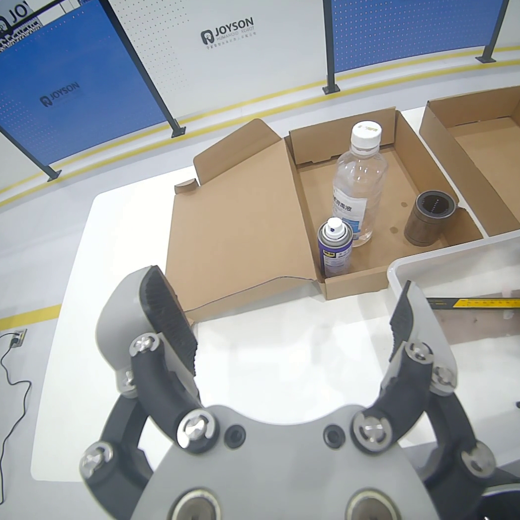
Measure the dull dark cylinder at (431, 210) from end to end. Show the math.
Physical size ≈ 8.3 cm
Edges: (411, 243), (443, 192)
Size in pixels = √((443 - 411)² + (243 - 192)²) = 60 px
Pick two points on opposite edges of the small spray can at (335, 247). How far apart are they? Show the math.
Physical size ≈ 4.1 cm
Edges: (319, 247), (351, 247)
Size in pixels = 351 - 319 = 32 px
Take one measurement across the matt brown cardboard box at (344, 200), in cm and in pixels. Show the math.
Physical size ≈ 49.4 cm
Edges: (170, 229), (448, 183)
Size in pixels = √((448 - 170)² + (229 - 183)²) = 282 px
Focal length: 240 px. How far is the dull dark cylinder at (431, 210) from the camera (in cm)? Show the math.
Distance from the camera = focal length · physical size / size in pixels = 240 · 8.3 / 60 = 33.2 cm
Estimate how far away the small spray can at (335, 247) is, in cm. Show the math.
Distance from the camera = focal length · physical size / size in pixels = 240 · 4.1 / 32 = 30.7 cm
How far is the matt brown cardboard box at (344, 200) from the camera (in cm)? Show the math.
Distance from the camera = focal length · physical size / size in pixels = 240 · 49.4 / 282 = 42.0 cm
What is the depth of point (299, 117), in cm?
201.7
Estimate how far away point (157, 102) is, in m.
2.05
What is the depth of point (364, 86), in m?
2.04
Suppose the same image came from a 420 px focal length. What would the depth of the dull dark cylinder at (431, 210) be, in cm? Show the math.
Distance from the camera = focal length · physical size / size in pixels = 420 · 8.3 / 60 = 58.1 cm
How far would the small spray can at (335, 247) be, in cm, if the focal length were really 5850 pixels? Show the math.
Distance from the camera = focal length · physical size / size in pixels = 5850 · 4.1 / 32 = 749.5 cm
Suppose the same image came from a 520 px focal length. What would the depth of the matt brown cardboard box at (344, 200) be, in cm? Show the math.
Distance from the camera = focal length · physical size / size in pixels = 520 · 49.4 / 282 = 91.1 cm
